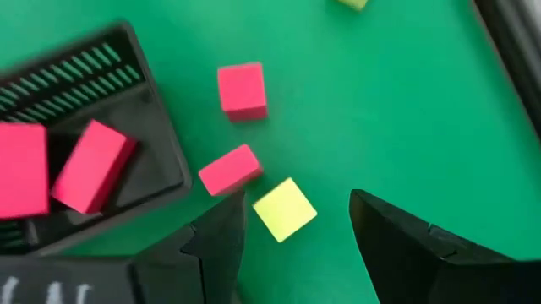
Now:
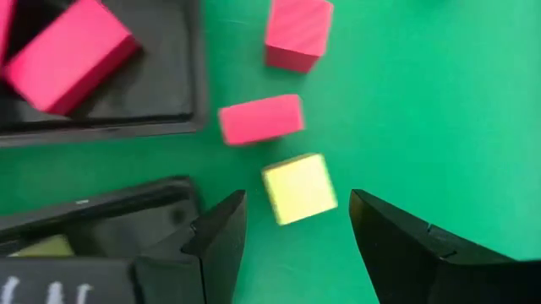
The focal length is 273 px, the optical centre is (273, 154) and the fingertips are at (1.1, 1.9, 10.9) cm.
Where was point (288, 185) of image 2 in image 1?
[275, 211]
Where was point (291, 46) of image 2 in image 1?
[241, 105]
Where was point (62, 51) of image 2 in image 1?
[86, 166]
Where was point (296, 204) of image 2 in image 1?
[285, 223]
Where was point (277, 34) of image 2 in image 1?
[229, 100]
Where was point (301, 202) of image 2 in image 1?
[288, 219]
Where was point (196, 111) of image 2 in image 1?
[184, 178]
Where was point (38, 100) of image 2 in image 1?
[79, 206]
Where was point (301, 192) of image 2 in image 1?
[286, 212]
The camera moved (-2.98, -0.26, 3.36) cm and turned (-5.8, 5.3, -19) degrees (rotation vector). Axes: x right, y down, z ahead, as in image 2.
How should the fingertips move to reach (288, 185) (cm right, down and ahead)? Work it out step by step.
In image 1: (275, 211)
Lens distortion: small
Corrected for the turn = (275, 211) rotated by (5.8, -5.3, 19) degrees = (236, 177)
Parallax in x = 236 - 288 = -52 px
Pixels from centre = 236 - 273 = -37 px
Depth = (focal length · move right - pixels from centre · move ahead) / parallax = (273 · (-2.98) - (-37) · 3.36) / (-52) = (-813.54 - (-124.32)) / (-52) = -689.22 / (-52) = 13.3 cm
Right of the camera = (x - centre x) · depth / focal length = (288 - 273) · 13.3 / 273 = 0.7 cm
Down from the camera = (y - centre y) · depth / focal length = (185 - 154) · 13.3 / 273 = 1.5 cm
From the fingertips = (right, down, depth) - fingertips = (0.7, 1.5, 13.3) - (1.1, 1.9, 10.9) = (-0.4, -0.4, 2.4) cm
If I closed now, would that point be between the fingertips? no
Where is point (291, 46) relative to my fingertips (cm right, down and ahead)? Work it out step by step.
In image 1: (241, 105)
Lens distortion: small
Corrected for the turn = (241, 105) rotated by (5.8, -5.3, 19) degrees = (238, 63)
Parallax in x = 238 - 291 = -53 px
Pixels from centre = 238 - 273 = -35 px
Depth = (focal length · move right - pixels from centre · move ahead) / parallax = (273 · (-2.98) - (-35) · 3.36) / (-53) = (-813.54 - (-117.6)) / (-53) = -695.94 / (-53) = 13.1 cm
Right of the camera = (x - centre x) · depth / focal length = (291 - 273) · 13.1 / 273 = 0.9 cm
Down from the camera = (y - centre y) · depth / focal length = (46 - 154) · 13.1 / 273 = -5.2 cm
From the fingertips = (right, down, depth) - fingertips = (0.9, -5.2, 13.1) - (1.1, 1.9, 10.9) = (-0.2, -7.1, 2.2) cm
If I closed now, would that point be between the fingertips? no
